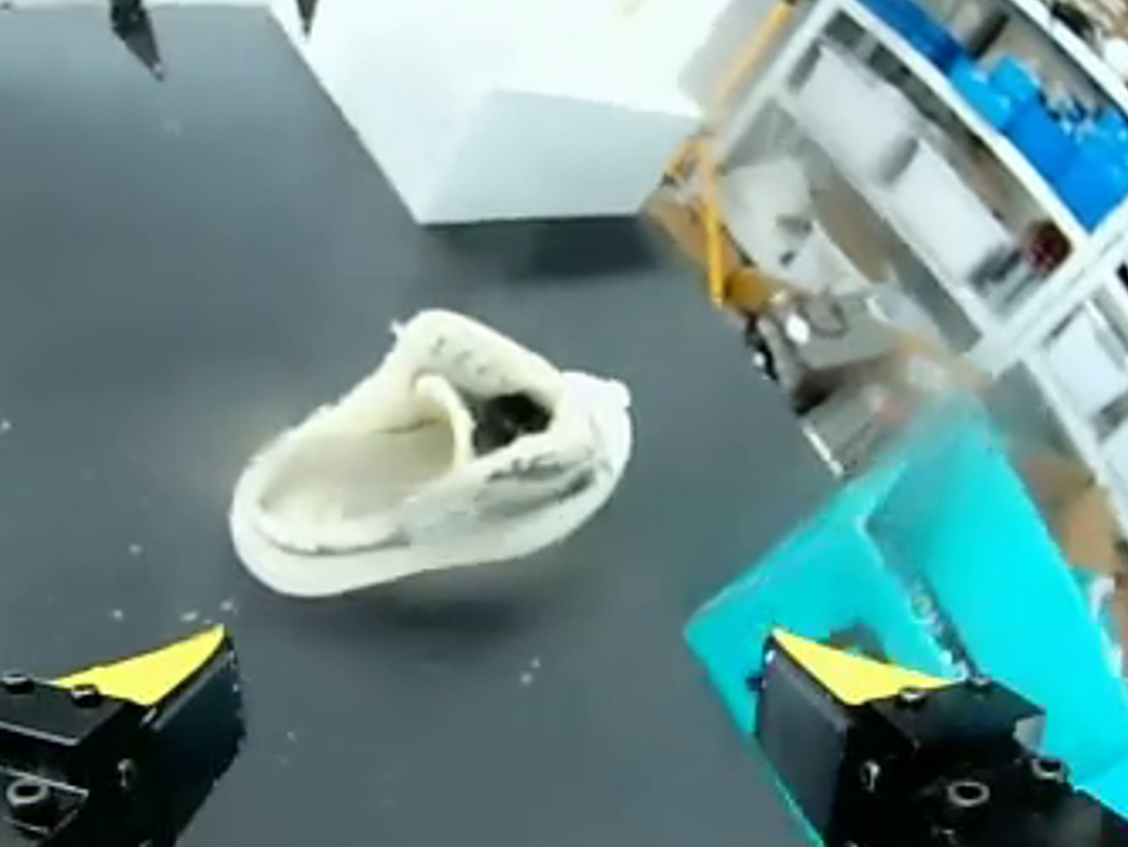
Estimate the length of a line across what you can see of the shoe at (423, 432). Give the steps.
Real span ≈ 13.2 cm
Opposite edges: (402, 327), (451, 566)
Apparent span = √((451 - 402)² + (566 - 327)²) = 244 px
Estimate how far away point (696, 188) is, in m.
2.51
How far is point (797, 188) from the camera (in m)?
2.41
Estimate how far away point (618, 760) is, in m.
0.37
